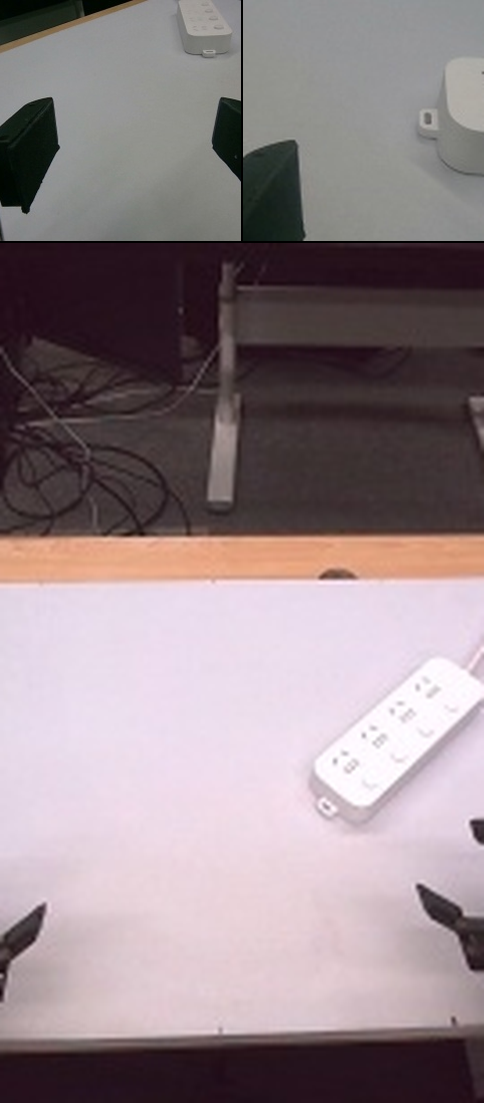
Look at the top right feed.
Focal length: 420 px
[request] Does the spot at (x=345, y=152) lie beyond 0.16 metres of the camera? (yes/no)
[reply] yes
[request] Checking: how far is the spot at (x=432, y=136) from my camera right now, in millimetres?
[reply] 238 millimetres, roughly.
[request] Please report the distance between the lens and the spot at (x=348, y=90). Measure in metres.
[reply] Somewhere near 0.274 metres.
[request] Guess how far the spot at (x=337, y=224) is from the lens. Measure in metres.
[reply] It's 0.196 metres away.
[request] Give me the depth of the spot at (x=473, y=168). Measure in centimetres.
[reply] The camera is 21.5 centimetres from the spot at (x=473, y=168).
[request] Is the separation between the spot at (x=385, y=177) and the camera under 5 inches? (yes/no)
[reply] no
